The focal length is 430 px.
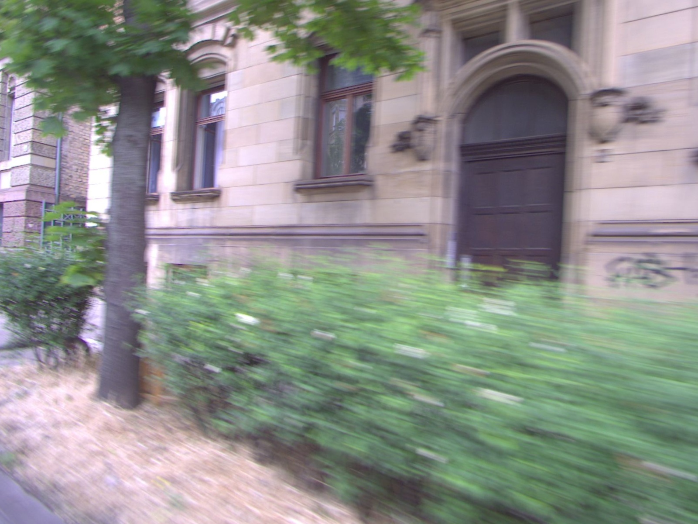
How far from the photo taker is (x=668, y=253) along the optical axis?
143 inches

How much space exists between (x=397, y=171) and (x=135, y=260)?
10.5 feet

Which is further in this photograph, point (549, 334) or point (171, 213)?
point (171, 213)

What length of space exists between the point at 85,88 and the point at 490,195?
401 cm

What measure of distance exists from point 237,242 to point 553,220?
4.55 meters

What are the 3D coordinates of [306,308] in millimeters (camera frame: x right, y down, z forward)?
(-215, 226, 2217)

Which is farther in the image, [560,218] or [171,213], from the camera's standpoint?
[171,213]

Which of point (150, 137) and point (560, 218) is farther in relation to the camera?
point (560, 218)

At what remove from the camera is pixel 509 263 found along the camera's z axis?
16.0 feet

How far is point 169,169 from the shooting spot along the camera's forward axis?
26.5 feet

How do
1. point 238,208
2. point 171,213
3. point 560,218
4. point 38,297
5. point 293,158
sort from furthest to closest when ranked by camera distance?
point 171,213
point 238,208
point 293,158
point 560,218
point 38,297

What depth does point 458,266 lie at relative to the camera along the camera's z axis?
518 centimetres

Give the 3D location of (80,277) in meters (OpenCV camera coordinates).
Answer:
(-1.93, 0.11, 3.25)

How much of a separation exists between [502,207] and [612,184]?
1.21m

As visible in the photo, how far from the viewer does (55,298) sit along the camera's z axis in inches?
143

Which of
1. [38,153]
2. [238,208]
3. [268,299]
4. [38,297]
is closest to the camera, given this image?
[268,299]

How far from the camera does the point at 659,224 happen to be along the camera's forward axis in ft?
12.2

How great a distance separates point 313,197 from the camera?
610cm

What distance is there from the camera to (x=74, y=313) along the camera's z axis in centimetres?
404

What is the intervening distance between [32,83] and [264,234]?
3.83 m

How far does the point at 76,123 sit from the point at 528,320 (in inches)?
120

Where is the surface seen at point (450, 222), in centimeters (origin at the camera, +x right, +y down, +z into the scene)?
(123, -46, 511)

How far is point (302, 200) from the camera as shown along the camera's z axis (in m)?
6.25
